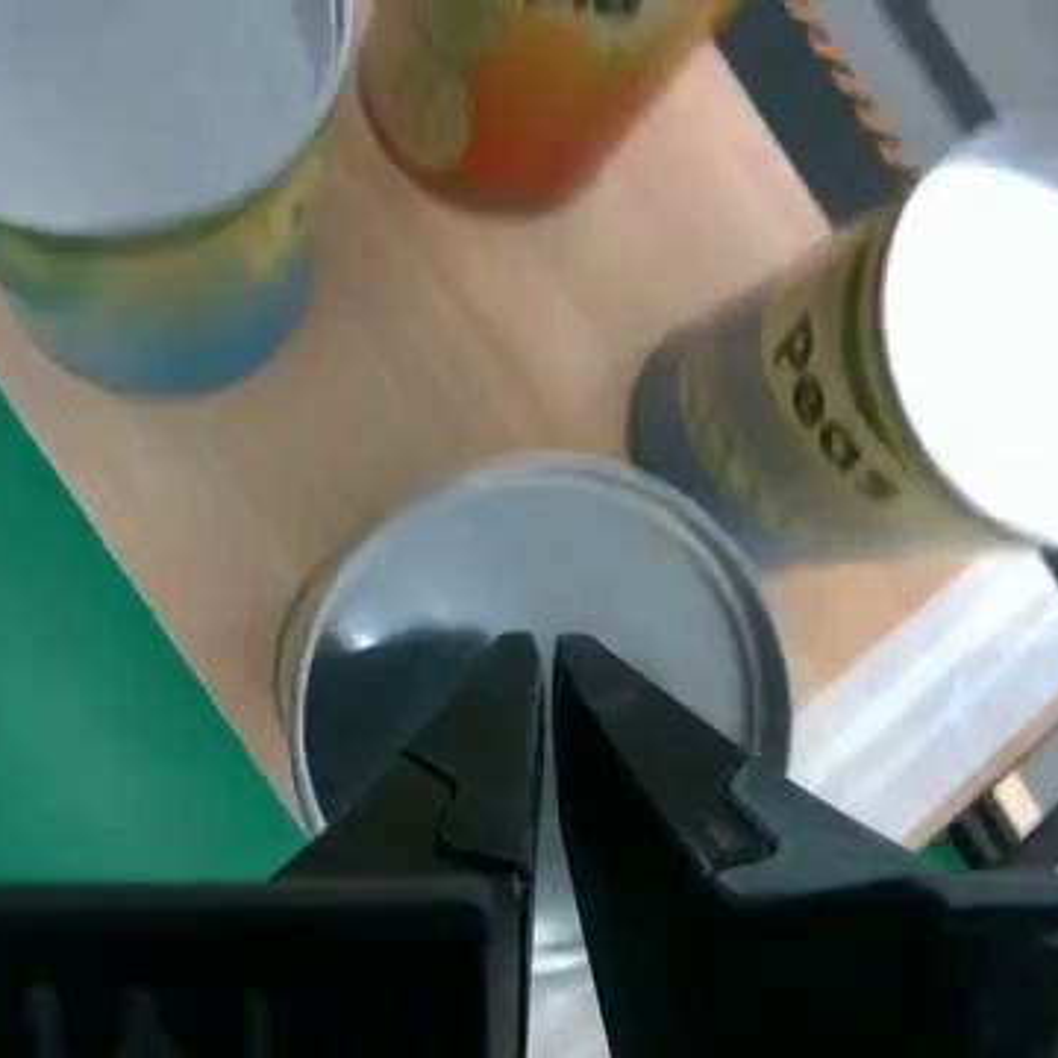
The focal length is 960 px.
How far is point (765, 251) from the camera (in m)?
0.249
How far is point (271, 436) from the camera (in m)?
0.219
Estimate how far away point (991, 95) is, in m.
1.300
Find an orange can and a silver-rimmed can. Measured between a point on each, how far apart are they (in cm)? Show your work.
Orange can: at (509, 83), depth ≈ 17.7 cm
Silver-rimmed can: at (959, 392), depth ≈ 14.1 cm
Difference in the image plane ≈ 9.0 cm
Depth difference = 17.7 - 14.1 = 3.6 cm
Straight-line distance = √(difference in the image plane² + depth difference²) = √(9.0² + 3.6²) = 9.7 cm
